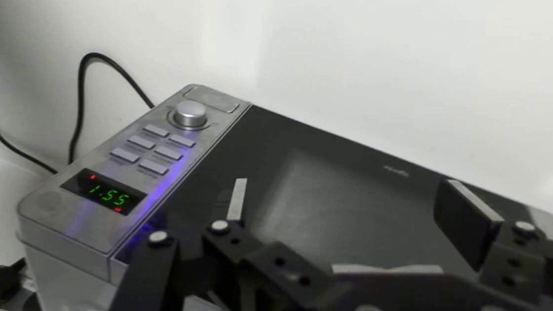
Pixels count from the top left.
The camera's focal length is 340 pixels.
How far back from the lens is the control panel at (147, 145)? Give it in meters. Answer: About 0.297 m.
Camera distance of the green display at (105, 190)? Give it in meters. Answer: Roughly 0.249 m from the viewpoint.
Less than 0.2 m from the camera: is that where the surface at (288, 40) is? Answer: no
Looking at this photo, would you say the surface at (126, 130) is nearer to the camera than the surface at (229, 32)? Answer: yes
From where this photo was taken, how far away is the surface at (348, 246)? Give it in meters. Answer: The camera is 0.269 m from the surface at (348, 246).
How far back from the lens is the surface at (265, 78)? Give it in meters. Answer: Somewhere near 0.398 m.
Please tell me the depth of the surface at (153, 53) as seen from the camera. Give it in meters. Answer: Close to 0.425 m.
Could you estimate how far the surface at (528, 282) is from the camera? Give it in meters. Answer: The depth is 0.083 m.
